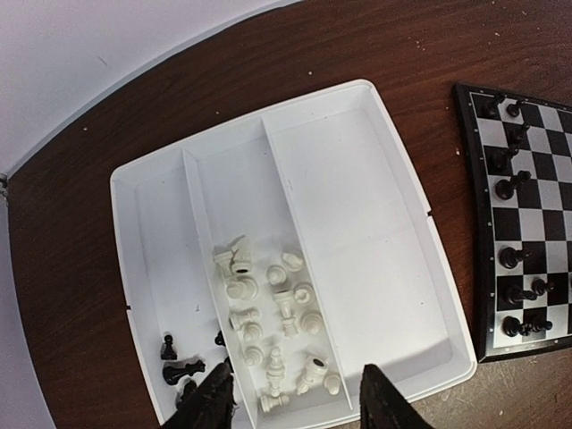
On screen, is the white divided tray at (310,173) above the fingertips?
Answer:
yes
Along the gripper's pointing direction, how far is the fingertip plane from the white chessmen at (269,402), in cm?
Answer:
7.9 centimeters
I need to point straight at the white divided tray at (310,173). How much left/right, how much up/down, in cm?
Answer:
1.2 centimeters to the right / 1.5 centimeters up
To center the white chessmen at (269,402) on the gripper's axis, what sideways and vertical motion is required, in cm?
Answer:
2.3 centimeters to the left / 14.6 centimeters down
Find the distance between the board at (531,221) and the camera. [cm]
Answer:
22.7 centimeters
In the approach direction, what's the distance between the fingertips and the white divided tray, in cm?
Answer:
20.7 centimeters
